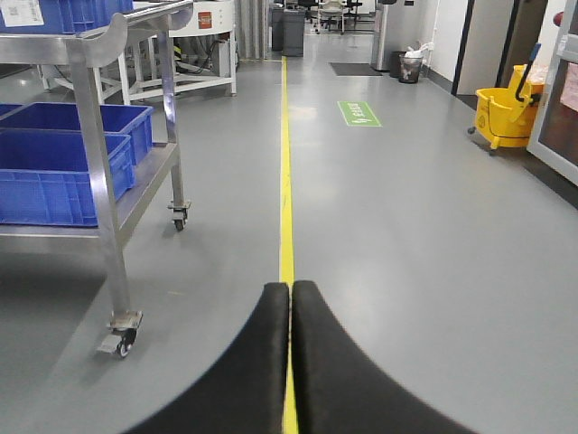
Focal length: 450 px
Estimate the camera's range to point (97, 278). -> about 5.2 feet
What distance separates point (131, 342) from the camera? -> about 4.2 feet
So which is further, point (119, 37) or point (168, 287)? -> point (168, 287)
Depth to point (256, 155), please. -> about 9.3 feet
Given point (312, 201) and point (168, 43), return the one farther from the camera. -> point (312, 201)
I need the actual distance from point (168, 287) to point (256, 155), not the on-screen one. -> about 4.7 feet
